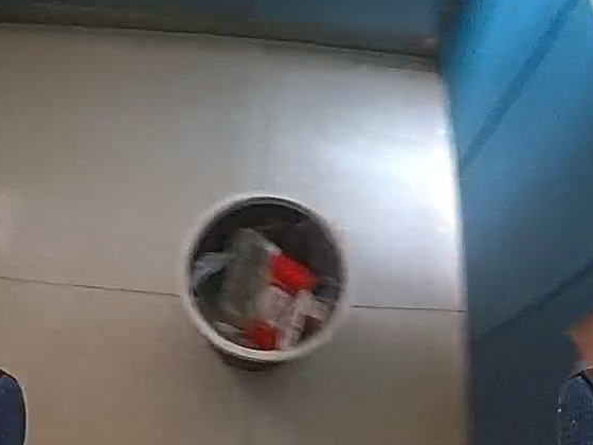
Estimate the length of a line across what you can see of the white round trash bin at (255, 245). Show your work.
Physical size ≈ 23.3 cm
Edge pixels: (183, 282), (346, 282)
Apparent size = 346 - 183 = 163 px
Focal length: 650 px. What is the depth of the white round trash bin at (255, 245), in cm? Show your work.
Depth = focal length * physical size / apparent size = 650 * 23.3 / 163 = 92.9 cm
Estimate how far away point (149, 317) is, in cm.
109.6
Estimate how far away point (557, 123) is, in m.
0.79
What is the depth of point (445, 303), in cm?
117.8
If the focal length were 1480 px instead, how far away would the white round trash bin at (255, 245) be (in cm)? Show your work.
Depth = focal length * physical size / apparent size = 1480 * 23.3 / 163 = 211.6 cm
